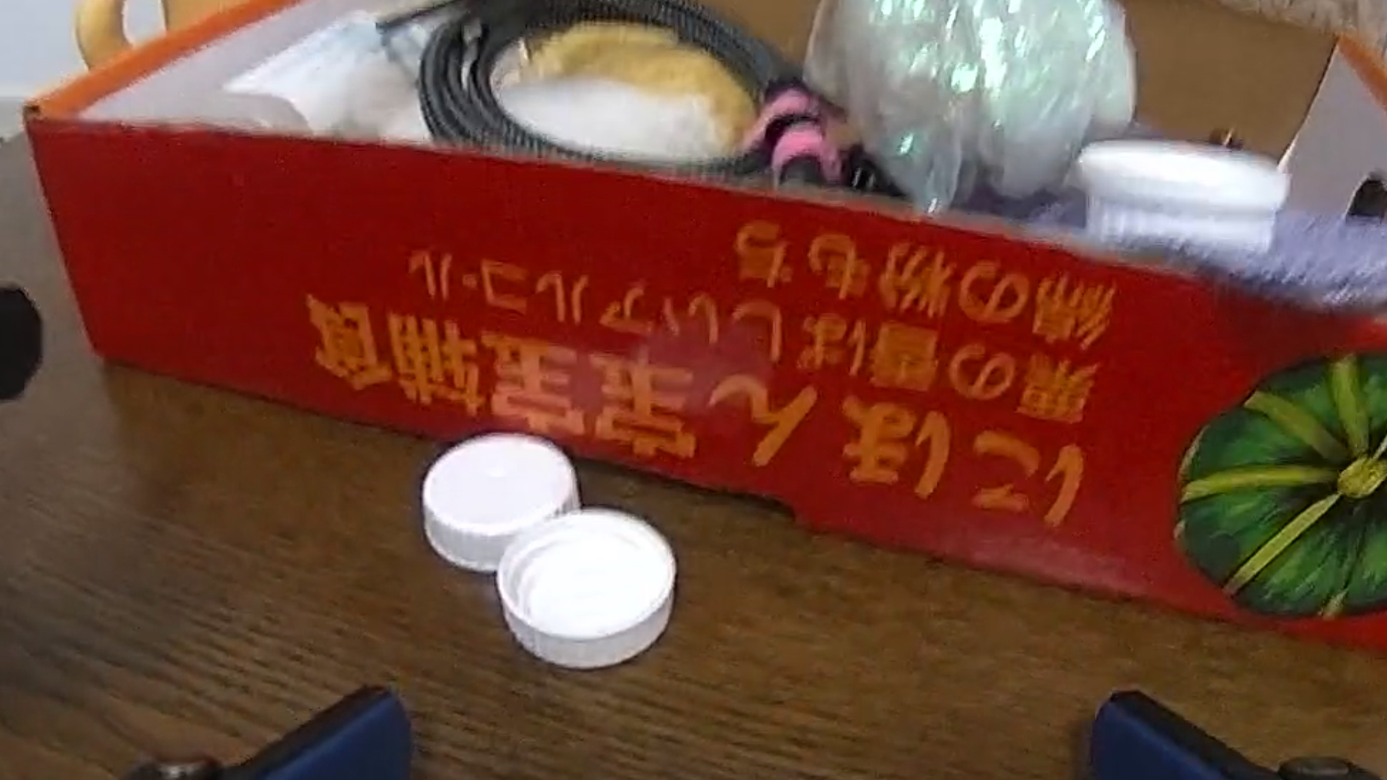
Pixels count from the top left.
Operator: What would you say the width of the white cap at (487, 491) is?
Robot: Maybe 3.0 cm.
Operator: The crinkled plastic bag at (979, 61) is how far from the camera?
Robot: 18.9 cm or so.
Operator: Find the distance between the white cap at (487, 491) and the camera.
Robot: About 19.1 cm.
